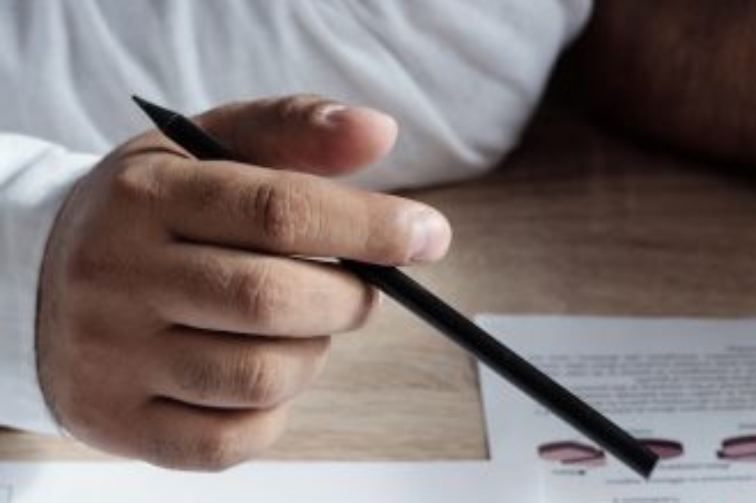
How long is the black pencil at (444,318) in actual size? Roughly 16.5 cm.
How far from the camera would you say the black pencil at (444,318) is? Roughly 70.2 cm.
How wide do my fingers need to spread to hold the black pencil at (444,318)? Roughly 0.7 cm.
